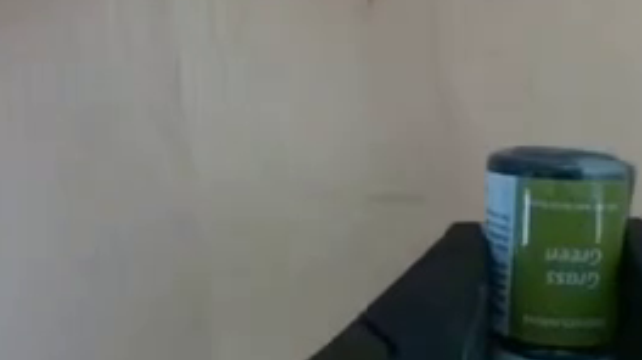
Input: farther from camera: the small green-labelled dropper bottle at x=560, y=259 or the surface at x=47, y=13?
Output: surface at x=47, y=13
Input: What's the straight distance from the surface at x=633, y=93 over to the small green-labelled dropper bottle at x=560, y=259? I need it in mm. Just the number.
Output: 57
Input: Looking at this photo, would you say the surface at x=526, y=319 is nearer to the camera than the surface at x=44, y=127?
Output: Yes.
Input: What is the depth value of the surface at x=207, y=47? I need it in mm. Just the number.
Output: 142
Input: i need the depth for the surface at x=52, y=81
I need it in mm. Just the number.
Output: 145
